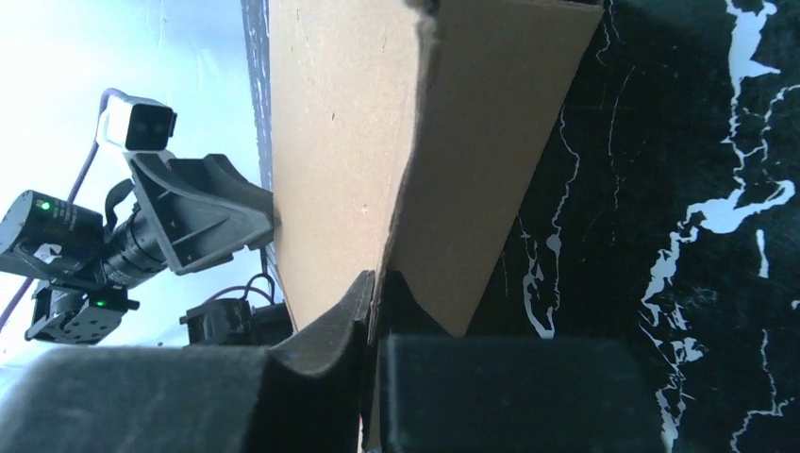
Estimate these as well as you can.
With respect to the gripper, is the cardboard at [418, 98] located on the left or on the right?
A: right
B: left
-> A
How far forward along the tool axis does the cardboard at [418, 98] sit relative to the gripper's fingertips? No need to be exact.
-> 14 mm
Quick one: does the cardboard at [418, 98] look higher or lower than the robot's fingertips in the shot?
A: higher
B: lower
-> A
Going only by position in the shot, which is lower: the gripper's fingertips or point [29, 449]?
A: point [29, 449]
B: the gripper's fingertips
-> A
